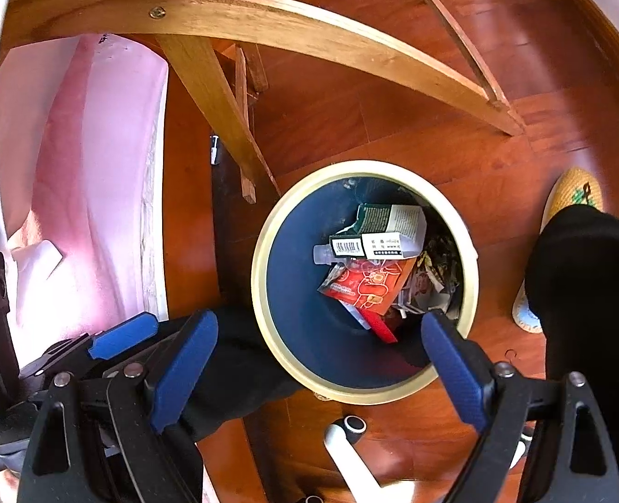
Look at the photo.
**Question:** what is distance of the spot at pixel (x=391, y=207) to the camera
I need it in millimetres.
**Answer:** 336 mm

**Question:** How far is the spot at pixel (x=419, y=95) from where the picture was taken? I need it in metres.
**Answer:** 0.460 m

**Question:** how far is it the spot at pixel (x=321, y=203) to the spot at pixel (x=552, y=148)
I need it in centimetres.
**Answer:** 40.9 cm

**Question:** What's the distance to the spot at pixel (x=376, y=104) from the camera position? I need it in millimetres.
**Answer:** 511 mm

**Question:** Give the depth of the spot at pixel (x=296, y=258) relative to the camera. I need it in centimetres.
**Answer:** 36.5 cm

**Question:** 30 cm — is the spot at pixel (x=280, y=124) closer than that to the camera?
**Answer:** no

